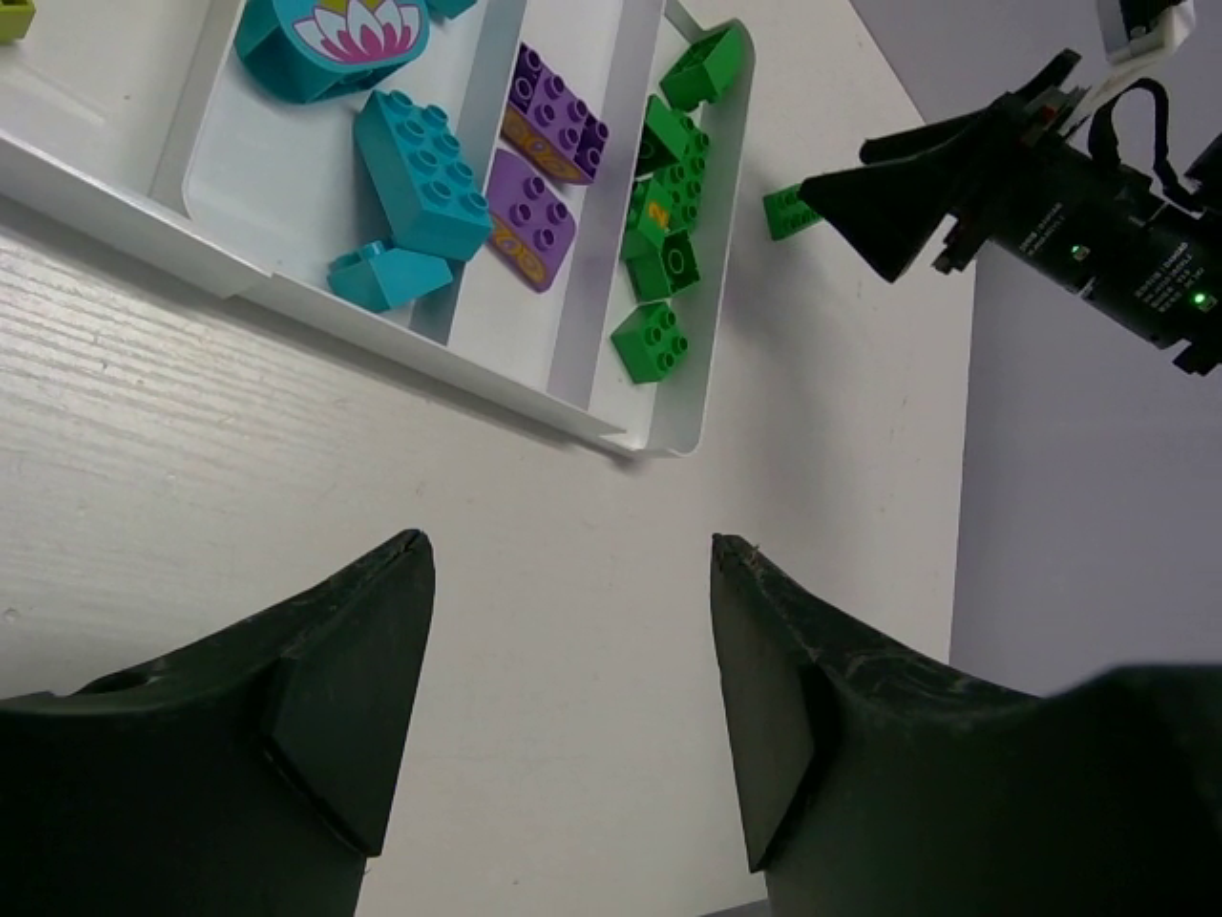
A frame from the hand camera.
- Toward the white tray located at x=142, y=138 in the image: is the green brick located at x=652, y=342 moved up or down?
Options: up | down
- up
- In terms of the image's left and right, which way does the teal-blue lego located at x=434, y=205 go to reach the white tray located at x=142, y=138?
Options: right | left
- left
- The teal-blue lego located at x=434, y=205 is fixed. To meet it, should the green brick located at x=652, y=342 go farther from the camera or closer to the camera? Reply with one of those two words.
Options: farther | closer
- closer
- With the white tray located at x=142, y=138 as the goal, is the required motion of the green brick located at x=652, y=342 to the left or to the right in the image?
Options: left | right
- left
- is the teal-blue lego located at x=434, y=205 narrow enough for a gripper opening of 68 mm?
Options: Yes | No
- Yes
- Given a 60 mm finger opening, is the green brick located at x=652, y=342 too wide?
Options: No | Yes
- No
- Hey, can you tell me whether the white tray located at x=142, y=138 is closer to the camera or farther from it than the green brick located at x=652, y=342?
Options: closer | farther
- closer
